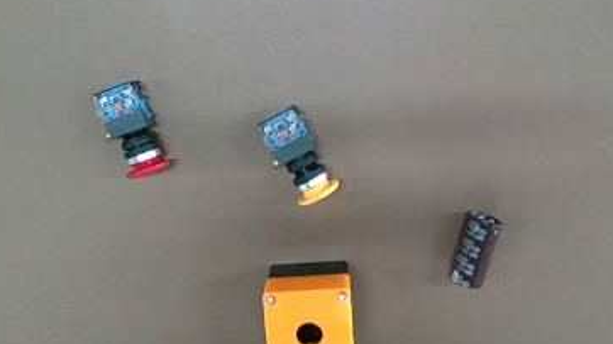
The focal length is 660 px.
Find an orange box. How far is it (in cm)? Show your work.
Pixel: (307, 297)
Edges: (264, 323), (351, 318)
Size in pixels = sqrt((351 - 264)**2 + (323 - 318)**2) = 87 px
Real size ~ 7.1 cm
Depth = focal length * real size / size in pixels = 660 * 7.1 / 87 = 53.9 cm
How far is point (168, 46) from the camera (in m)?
0.555
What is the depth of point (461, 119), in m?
0.568
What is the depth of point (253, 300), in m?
0.599
